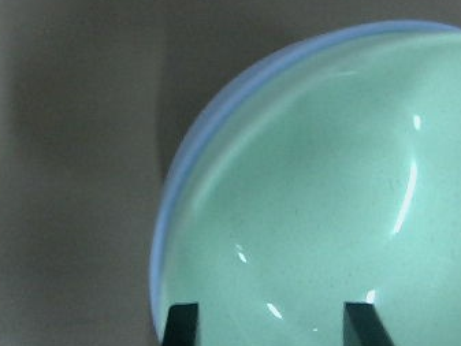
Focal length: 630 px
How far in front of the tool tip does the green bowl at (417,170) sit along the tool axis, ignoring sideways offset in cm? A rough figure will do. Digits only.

11

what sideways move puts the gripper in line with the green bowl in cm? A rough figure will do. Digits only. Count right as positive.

7

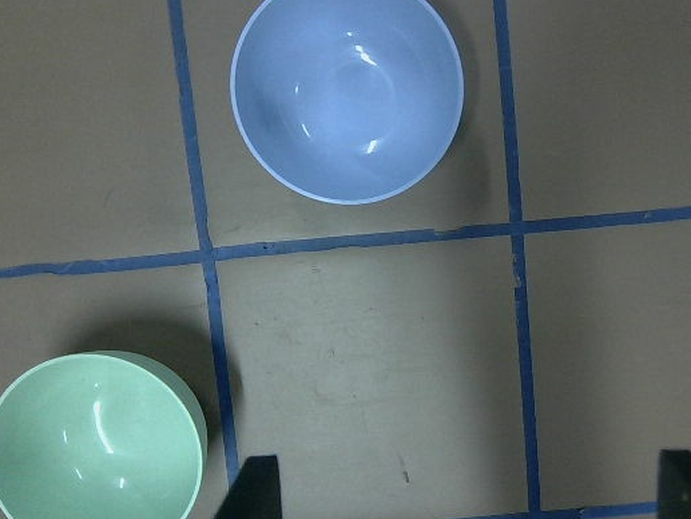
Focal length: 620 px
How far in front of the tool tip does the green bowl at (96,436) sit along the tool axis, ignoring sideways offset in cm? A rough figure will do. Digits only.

31

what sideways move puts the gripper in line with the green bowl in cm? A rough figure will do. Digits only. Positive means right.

-26

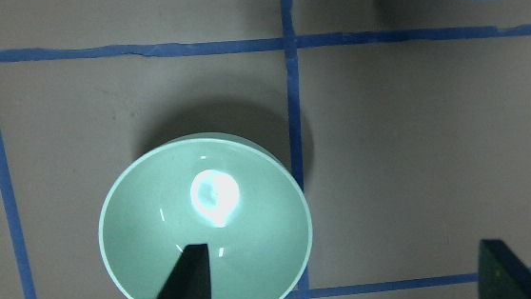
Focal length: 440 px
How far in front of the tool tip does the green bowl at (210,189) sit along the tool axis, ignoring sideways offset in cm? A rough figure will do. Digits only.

21

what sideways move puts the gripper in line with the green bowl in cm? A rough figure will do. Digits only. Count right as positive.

-9

